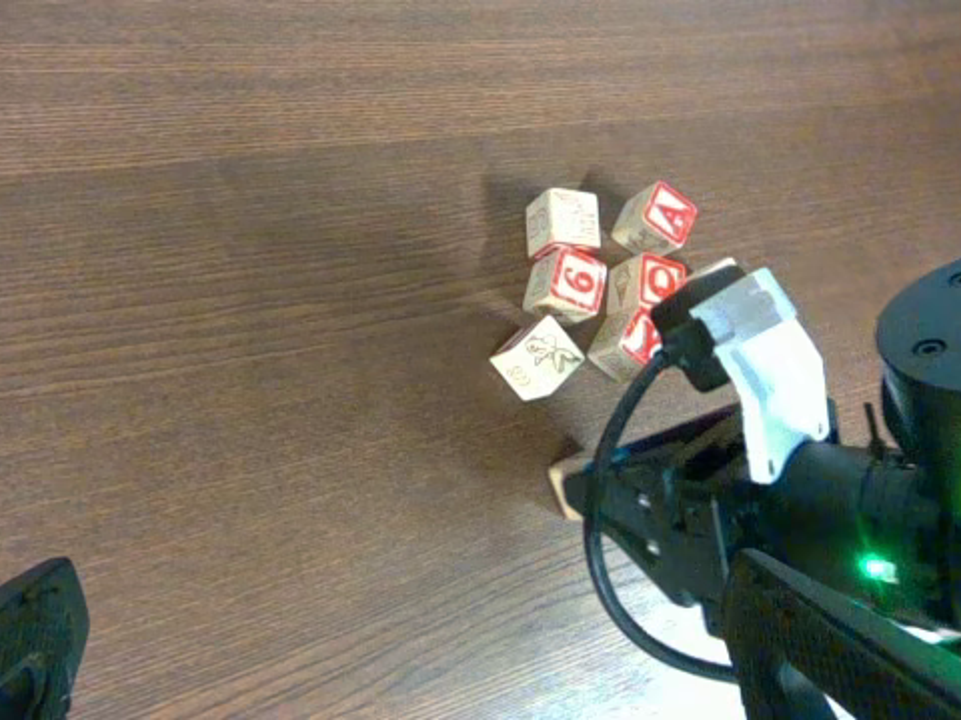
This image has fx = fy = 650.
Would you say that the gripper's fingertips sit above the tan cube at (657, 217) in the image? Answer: No
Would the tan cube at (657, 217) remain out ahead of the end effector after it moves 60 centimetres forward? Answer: No
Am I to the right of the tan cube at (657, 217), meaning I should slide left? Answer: No
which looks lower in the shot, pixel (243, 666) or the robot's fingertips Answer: Pixel (243, 666)
